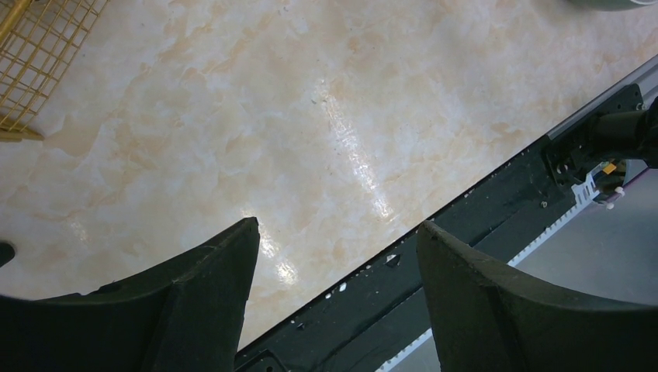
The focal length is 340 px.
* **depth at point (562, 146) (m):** 0.439
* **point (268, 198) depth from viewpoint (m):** 0.326
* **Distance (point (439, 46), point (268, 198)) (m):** 0.251
